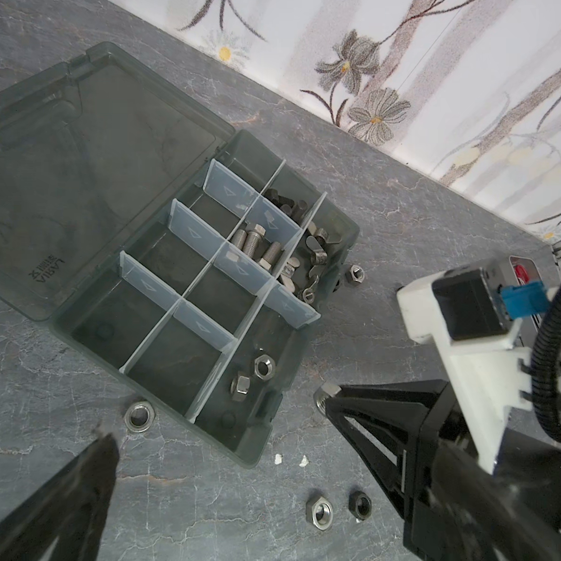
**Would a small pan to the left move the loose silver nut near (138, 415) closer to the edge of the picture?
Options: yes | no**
no

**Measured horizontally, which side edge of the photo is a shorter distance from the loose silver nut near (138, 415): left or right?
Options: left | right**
left

